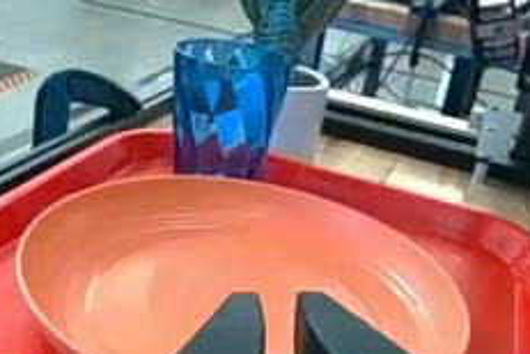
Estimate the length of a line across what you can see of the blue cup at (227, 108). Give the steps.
True size ≈ 7.7 cm
Endpoints: (173, 106), (278, 110)
Size in pixels = √((278 − 173)² + (110 − 106)²) = 105 px
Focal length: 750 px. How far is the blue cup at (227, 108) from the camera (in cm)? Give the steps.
Depth = focal length × true size / size in pixels = 750 × 7.7 / 105 = 55.0 cm
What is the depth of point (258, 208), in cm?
51.8
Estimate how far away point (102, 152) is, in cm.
59.5
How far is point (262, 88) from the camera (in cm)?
53.0
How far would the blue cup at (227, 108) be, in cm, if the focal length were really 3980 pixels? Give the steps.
Depth = focal length × true size / size in pixels = 3980 × 7.7 / 105 = 291.9 cm
